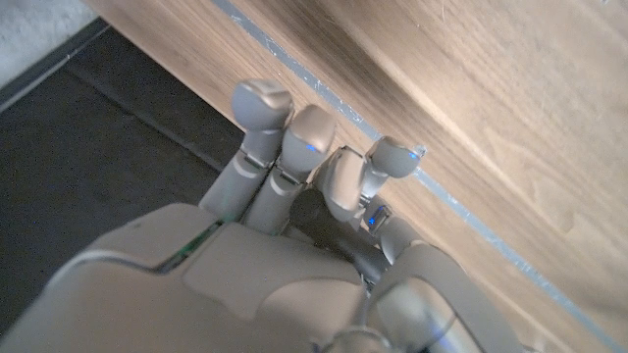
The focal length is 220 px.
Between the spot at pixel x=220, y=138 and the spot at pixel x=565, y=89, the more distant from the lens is the spot at pixel x=220, y=138.
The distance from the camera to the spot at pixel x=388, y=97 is 233 mm.
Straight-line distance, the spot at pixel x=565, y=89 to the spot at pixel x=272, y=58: 277 mm.
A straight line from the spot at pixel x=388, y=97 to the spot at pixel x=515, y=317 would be 562 mm long.
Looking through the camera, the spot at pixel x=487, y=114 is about 193 mm away.
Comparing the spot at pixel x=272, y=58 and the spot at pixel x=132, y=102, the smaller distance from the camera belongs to the spot at pixel x=272, y=58.
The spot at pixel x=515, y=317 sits 479 mm from the camera.
